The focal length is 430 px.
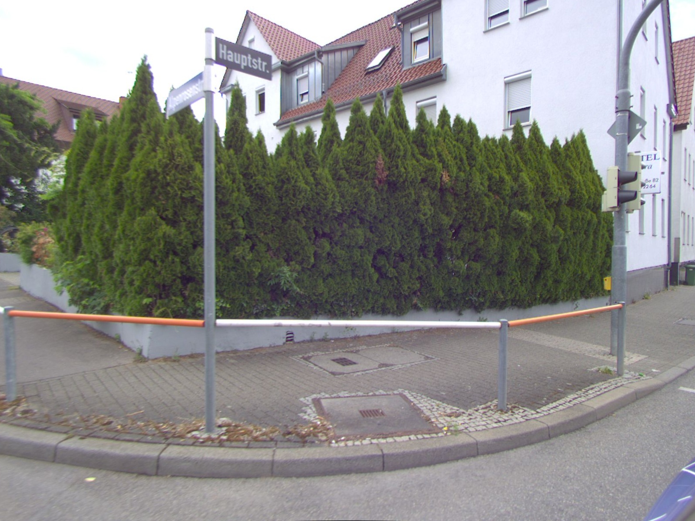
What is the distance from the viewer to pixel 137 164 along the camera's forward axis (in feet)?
17.0

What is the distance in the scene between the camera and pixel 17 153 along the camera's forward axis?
1768 cm

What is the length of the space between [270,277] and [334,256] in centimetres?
102

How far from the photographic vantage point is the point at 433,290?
739cm

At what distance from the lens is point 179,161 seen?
5.14 metres

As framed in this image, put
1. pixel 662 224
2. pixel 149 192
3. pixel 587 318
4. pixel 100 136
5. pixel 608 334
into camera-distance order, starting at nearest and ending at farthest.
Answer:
pixel 149 192 < pixel 100 136 < pixel 608 334 < pixel 587 318 < pixel 662 224

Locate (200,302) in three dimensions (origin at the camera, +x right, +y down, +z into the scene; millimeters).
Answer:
(-1795, 496, 5294)

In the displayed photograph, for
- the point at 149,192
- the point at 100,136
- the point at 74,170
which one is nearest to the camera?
the point at 149,192

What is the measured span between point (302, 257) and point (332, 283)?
0.61 m

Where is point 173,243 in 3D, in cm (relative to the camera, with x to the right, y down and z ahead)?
(-205, -19, 508)

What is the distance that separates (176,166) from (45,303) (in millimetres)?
5658

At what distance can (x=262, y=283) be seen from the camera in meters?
5.82

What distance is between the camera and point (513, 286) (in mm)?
8373

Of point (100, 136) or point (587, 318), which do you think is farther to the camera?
point (587, 318)

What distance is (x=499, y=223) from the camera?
786 centimetres

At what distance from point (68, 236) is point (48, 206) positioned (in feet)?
3.80

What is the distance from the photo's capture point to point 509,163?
8.21m

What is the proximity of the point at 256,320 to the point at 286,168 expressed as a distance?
2.03 metres

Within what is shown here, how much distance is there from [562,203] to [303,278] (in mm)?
5915

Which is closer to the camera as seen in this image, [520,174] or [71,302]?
[71,302]

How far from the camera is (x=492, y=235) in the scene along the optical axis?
7710 mm

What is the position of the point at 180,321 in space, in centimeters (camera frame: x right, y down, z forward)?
(-207, 73, 536)

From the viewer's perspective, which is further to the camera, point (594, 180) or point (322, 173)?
point (594, 180)
